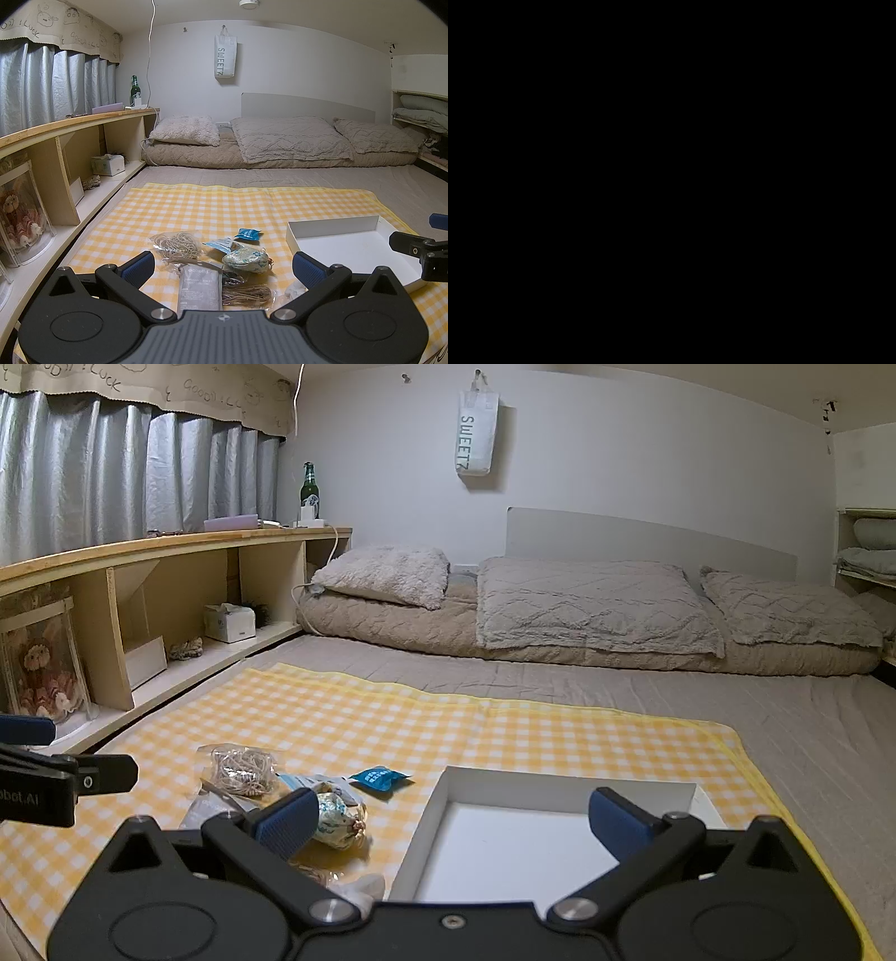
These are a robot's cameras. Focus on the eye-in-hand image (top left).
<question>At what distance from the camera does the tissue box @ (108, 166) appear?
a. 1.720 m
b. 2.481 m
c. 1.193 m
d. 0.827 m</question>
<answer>d</answer>
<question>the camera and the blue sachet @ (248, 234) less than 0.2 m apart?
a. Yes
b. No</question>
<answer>b</answer>
